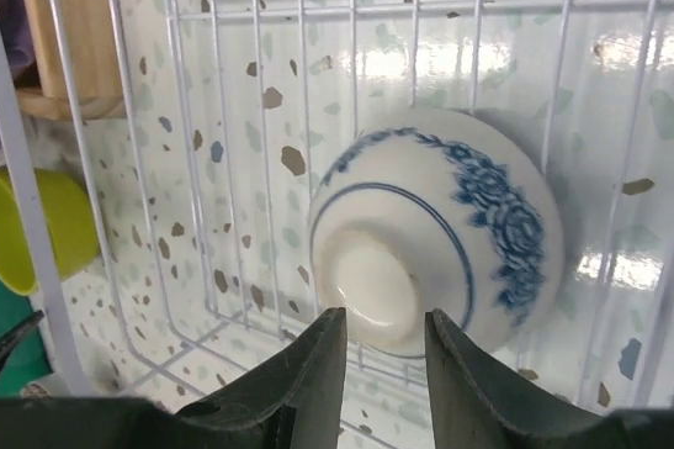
Question: Side offset from my fingertips to the purple cloth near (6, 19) in centimeters? No need to be exact.
Answer: 30cm to the left.

Question: I'm aiming for the blue-patterned bowl near (434, 215): left or right from here?
Answer: Right.

Question: Moving forward 5cm along where it's aimed, does the hand stay short of the blue-patterned bowl near (434, 215)?
Answer: No.

Question: left/right distance from the fingertips to the lime green bowl near (64, 200)
(in centimeters) No need to be exact.
Answer: 27cm to the left.

